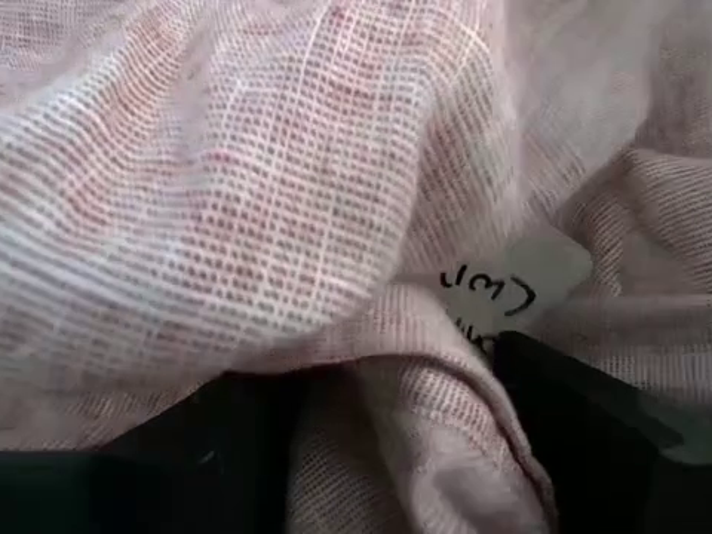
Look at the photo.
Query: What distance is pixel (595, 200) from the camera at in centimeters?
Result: Pixel (595, 200) sits 10.5 centimeters from the camera.
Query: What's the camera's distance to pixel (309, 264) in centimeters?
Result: The depth of pixel (309, 264) is 6.9 centimeters.
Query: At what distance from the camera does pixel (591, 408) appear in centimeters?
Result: The distance from the camera to pixel (591, 408) is 7.0 centimeters.
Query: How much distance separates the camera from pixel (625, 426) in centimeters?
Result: From where the picture was taken, pixel (625, 426) is about 6.3 centimeters away.
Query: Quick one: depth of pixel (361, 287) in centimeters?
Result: Pixel (361, 287) has a depth from the camera of 7.1 centimeters.
